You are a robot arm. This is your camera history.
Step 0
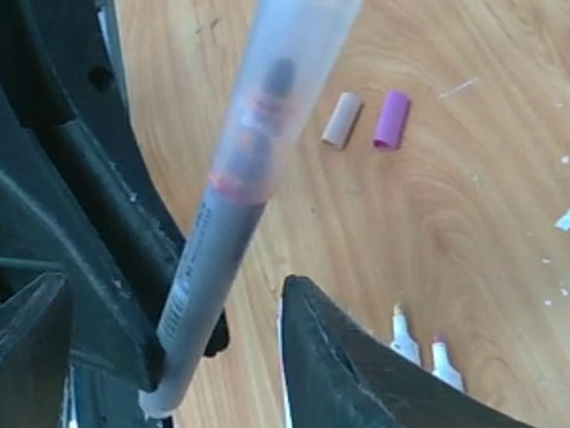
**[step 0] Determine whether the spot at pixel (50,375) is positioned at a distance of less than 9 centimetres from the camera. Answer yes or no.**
No.

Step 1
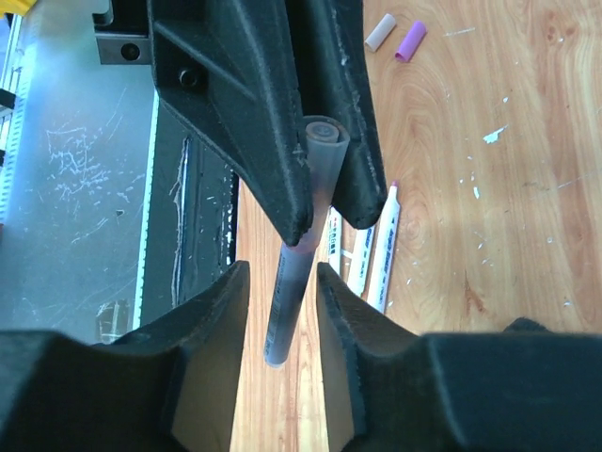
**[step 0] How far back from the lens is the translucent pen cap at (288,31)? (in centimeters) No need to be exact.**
10 centimetres.

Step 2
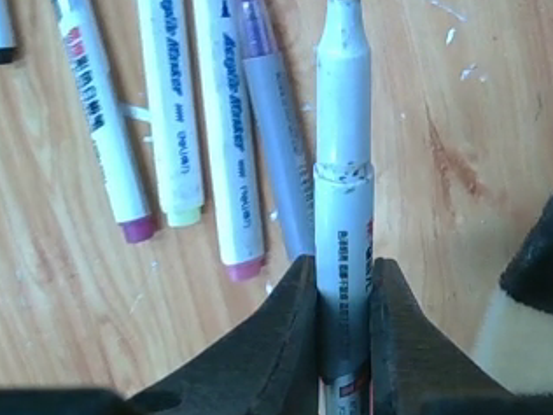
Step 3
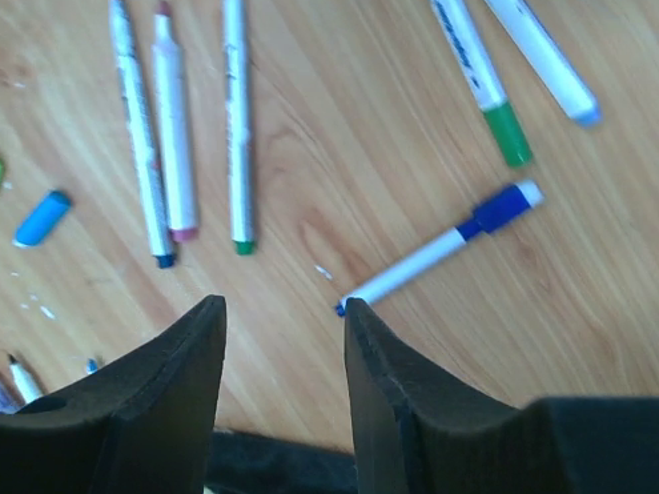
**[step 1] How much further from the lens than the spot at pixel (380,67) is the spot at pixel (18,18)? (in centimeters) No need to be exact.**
41 centimetres.

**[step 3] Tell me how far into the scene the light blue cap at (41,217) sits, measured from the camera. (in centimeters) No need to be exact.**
25 centimetres.

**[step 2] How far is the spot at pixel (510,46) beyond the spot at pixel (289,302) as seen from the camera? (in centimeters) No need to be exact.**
6 centimetres.

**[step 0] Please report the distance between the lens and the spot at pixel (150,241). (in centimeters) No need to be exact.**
17 centimetres.

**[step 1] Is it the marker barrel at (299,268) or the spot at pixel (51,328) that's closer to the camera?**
The marker barrel at (299,268).

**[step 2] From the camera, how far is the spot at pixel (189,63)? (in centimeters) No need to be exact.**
20 centimetres.

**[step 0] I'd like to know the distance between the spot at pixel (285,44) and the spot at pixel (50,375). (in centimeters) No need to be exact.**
7 centimetres.

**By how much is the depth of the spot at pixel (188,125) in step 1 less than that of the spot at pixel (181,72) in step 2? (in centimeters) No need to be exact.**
8 centimetres.

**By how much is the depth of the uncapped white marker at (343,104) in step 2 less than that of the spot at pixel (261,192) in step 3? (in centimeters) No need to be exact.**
16 centimetres.

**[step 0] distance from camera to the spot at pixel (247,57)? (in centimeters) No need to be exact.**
11 centimetres.

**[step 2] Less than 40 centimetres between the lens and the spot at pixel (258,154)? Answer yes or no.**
Yes.

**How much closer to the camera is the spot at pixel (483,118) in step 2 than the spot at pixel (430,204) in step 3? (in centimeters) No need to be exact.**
8 centimetres.

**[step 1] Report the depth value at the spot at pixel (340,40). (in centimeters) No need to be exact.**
9 centimetres.

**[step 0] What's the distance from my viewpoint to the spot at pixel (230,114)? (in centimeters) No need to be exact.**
11 centimetres.

